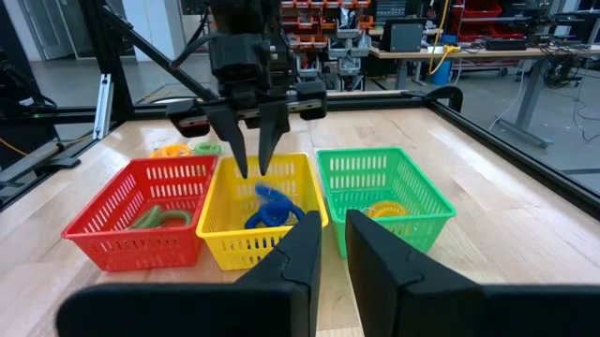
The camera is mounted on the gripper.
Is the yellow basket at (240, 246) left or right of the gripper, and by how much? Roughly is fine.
My estimate is 6 centimeters to the left.
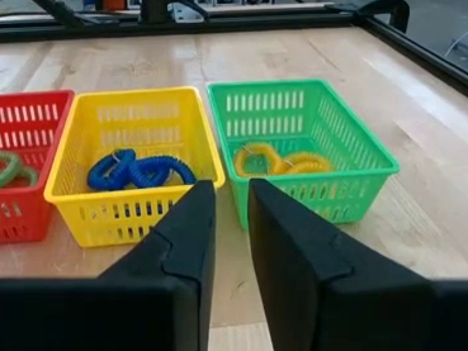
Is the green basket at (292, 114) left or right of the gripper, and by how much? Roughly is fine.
My estimate is 9 centimeters to the right.
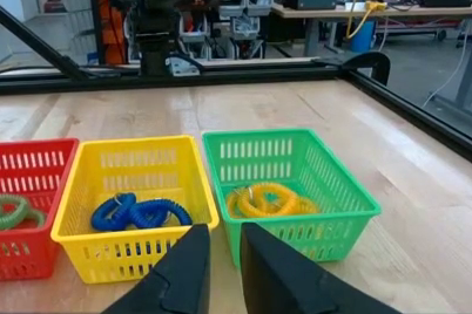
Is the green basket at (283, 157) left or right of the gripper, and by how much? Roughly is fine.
My estimate is 9 centimeters to the right.
